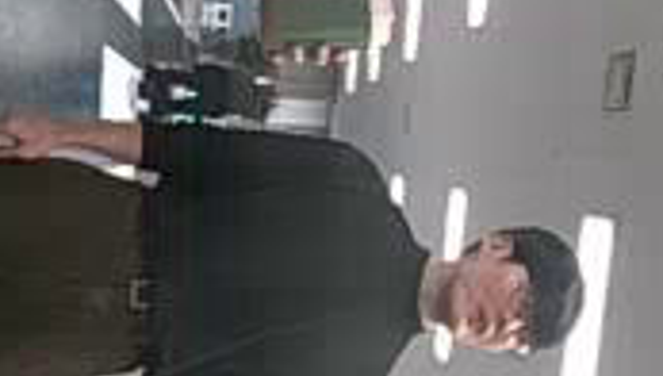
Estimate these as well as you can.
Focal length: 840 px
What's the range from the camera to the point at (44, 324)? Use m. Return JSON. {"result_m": 1.24}
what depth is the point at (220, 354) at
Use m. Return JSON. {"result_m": 1.30}
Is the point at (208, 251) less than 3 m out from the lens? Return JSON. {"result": true}
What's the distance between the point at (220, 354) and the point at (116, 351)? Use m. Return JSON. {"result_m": 0.16}
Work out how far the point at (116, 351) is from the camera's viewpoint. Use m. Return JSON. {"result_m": 1.27}
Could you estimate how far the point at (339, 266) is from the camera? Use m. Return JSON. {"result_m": 1.32}
